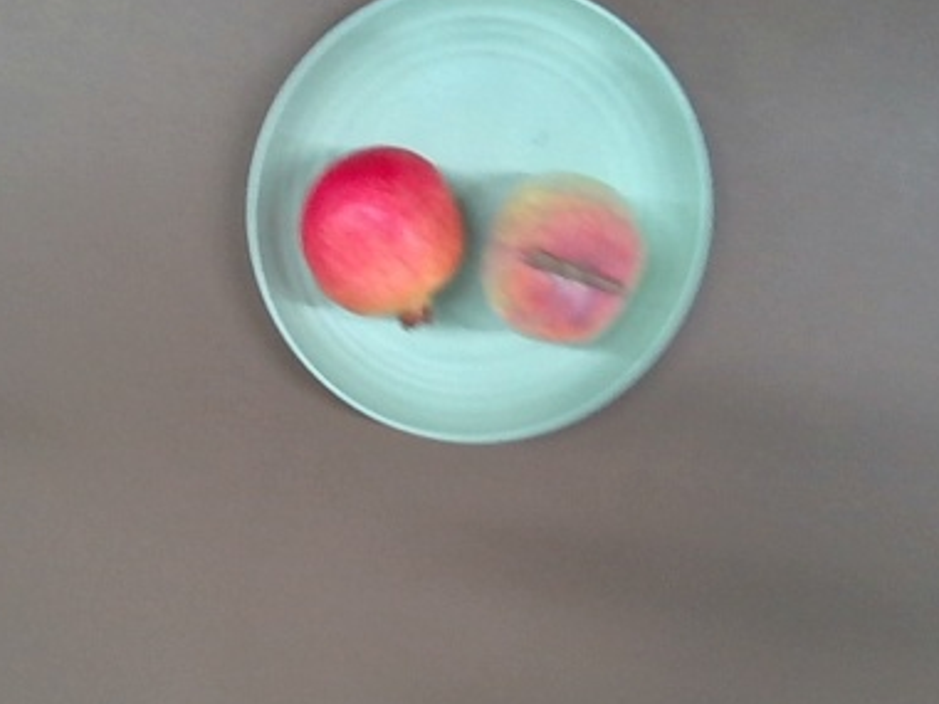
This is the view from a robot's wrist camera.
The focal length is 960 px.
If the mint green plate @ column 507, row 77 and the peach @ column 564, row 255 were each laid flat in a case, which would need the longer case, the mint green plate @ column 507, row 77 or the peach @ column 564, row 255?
the mint green plate

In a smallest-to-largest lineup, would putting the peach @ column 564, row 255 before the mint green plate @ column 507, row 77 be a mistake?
no

